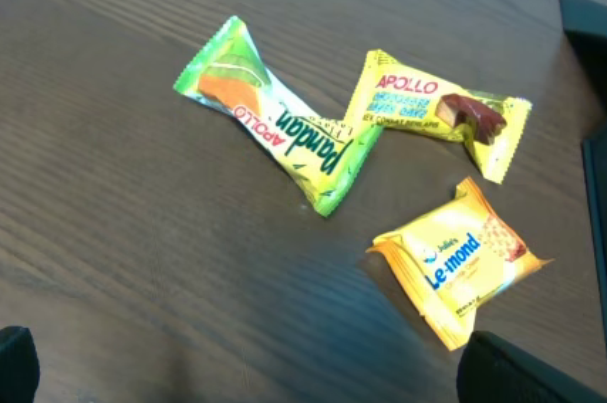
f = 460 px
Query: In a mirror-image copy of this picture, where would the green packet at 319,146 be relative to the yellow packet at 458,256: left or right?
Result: Right
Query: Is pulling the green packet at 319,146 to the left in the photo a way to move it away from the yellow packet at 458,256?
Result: Yes
